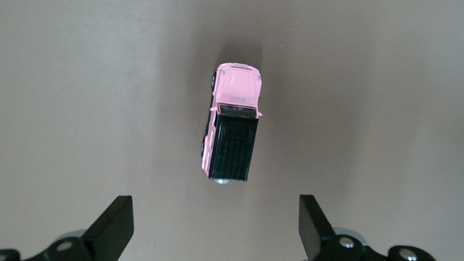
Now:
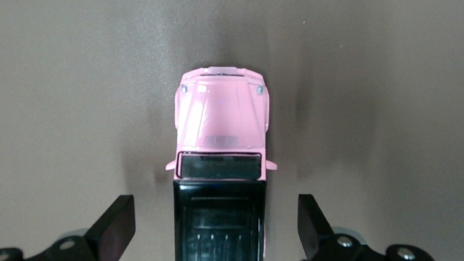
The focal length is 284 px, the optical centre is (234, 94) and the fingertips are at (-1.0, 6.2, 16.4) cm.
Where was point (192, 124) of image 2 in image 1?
[225, 90]
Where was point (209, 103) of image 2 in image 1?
[234, 81]
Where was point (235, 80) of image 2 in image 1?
[247, 71]
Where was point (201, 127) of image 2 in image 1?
[229, 92]
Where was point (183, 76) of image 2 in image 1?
[220, 65]
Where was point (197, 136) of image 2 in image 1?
[227, 96]
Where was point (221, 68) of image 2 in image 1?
[240, 64]
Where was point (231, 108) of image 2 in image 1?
[244, 85]
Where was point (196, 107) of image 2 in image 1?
[228, 82]
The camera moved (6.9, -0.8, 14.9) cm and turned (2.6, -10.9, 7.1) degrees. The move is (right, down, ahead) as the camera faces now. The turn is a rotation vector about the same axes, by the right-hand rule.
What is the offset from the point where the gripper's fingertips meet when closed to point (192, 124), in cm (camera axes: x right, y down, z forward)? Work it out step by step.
In image 1: (225, 90)
Lens distortion: small
With the camera's turn undone = (225, 90) rotated by (-2.6, 10.9, -7.1) degrees = (280, 101)
Disparity in x = 280 − 192 = 88 px
Pixels from centre = 280 − 234 = 46 px
Depth = (focal length × move right − pixels from centre × move ahead) ÷ disparity = (284 × 6.9 − 46 × 14.9) ÷ 88 = (1959.6 − 685.4) ÷ 88 = 1274.2 ÷ 88 = 14.5 cm
Right of the camera = (x − centre x) × depth ÷ focal length = (192 − 234) × 14.5 ÷ 284 = -2.1 cm
Down from the camera = (y − centre y) × depth ÷ focal length = (124 − 94) × 14.5 ÷ 284 = 1.5 cm
From the fingertips = (right, down, depth) − fingertips = (-2.1, 1.5, 14.5) − (-1.0, 6.2, 16.4) = (-1.1, -4.7, -1.9) cm
If I closed now, would that point be between the fingertips? no
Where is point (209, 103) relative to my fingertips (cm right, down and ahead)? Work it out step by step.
In image 1: (234, 81)
Lens distortion: small
With the camera's turn undone = (234, 81) rotated by (-2.6, 10.9, -7.1) degrees = (288, 90)
Disparity in x = 288 − 209 = 79 px
Pixels from centre = 288 − 234 = 54 px
Depth = (focal length × move right − pixels from centre × move ahead) ÷ disparity = (284 × 6.9 − 54 × 14.9) ÷ 79 = (1959.6 − 804.6) ÷ 79 = 1155 ÷ 79 = 14.6 cm
Right of the camera = (x − centre x) × depth ÷ focal length = (209 − 234) × 14.6 ÷ 284 = -1.3 cm
Down from the camera = (y − centre y) × depth ÷ focal length = (103 − 94) × 14.6 ÷ 284 = 0.5 cm
From the fingertips = (right, down, depth) − fingertips = (-1.3, 0.5, 14.6) − (-1.0, 6.2, 16.4) = (-0.3, -5.7, -1.8) cm
If I closed now, would that point be between the fingertips? no
